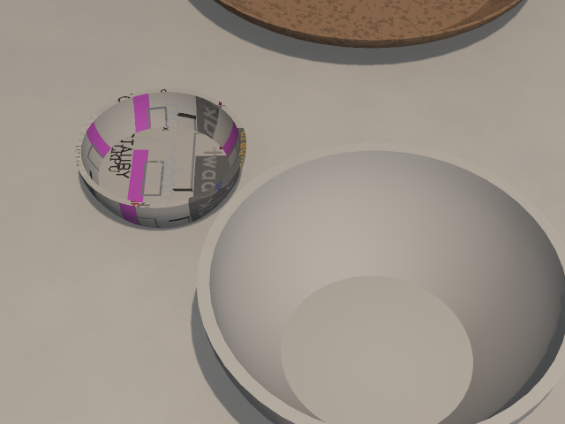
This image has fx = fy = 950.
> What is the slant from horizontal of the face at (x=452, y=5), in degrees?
0
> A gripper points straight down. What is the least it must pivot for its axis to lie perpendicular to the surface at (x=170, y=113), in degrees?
69
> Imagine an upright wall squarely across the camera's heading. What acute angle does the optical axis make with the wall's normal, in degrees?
48
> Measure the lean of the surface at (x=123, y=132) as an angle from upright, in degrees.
26
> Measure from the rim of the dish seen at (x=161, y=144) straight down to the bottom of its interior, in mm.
12
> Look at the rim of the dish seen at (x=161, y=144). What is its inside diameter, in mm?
49
